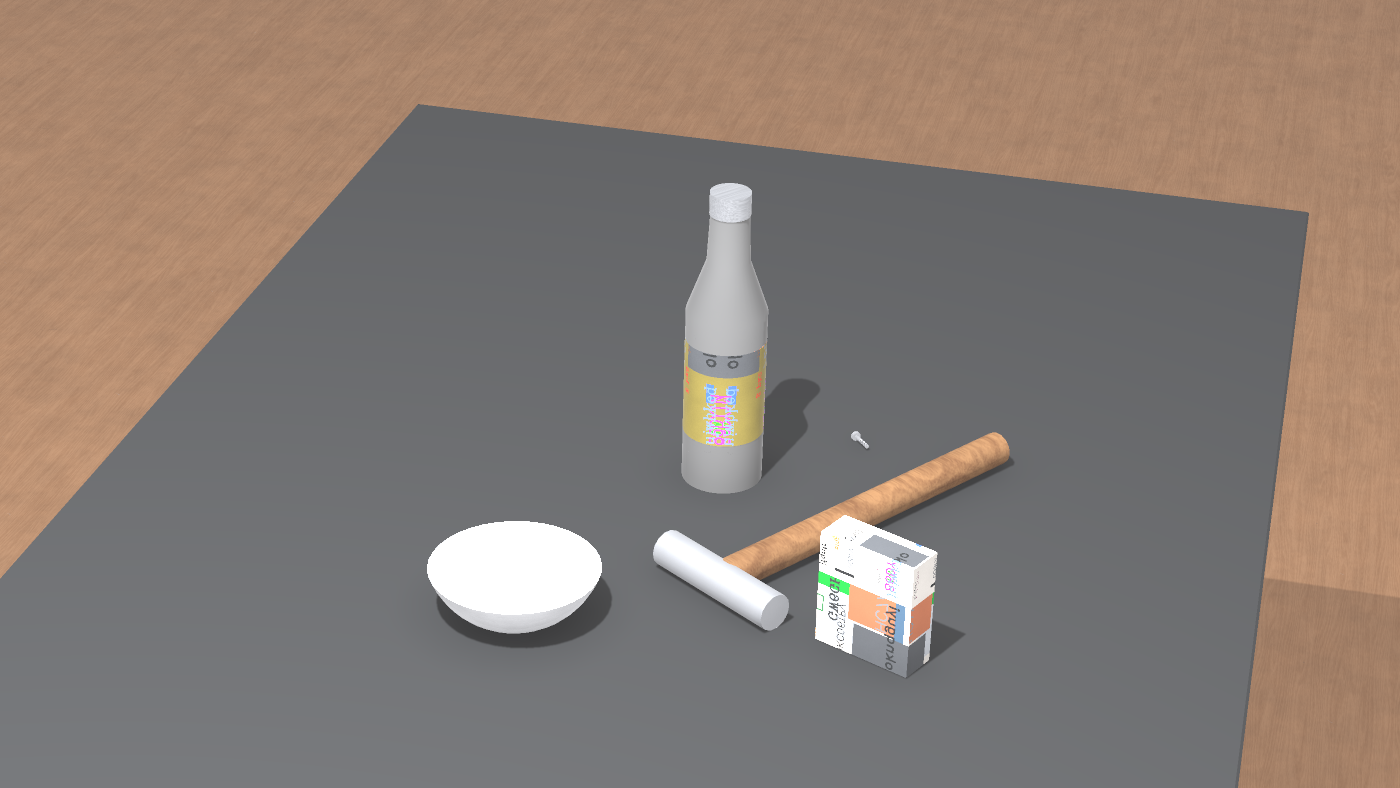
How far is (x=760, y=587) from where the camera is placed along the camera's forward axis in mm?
1878

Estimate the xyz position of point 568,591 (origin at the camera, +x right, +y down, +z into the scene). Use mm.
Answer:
(-91, 136, 1900)

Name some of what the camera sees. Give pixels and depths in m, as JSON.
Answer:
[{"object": "bowl", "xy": [514, 575], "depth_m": 1.921}, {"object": "hammer", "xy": [803, 537], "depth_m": 1.944}]

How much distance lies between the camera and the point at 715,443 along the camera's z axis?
2018mm

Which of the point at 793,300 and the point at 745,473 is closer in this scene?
the point at 745,473

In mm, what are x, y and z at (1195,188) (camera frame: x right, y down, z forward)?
(833, -345, 4634)

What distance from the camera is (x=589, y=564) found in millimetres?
1895

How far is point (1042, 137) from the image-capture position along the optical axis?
4808 mm

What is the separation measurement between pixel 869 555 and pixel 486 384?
18.68 inches

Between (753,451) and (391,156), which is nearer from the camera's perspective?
(753,451)

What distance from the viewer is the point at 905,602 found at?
180.7 centimetres

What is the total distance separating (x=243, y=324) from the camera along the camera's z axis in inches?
88.84

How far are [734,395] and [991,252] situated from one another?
19.24 inches

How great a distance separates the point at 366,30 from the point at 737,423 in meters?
3.304

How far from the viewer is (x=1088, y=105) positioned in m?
4.941

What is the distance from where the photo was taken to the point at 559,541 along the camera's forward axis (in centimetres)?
192.0

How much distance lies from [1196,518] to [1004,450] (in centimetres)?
15.1

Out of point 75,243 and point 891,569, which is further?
point 75,243
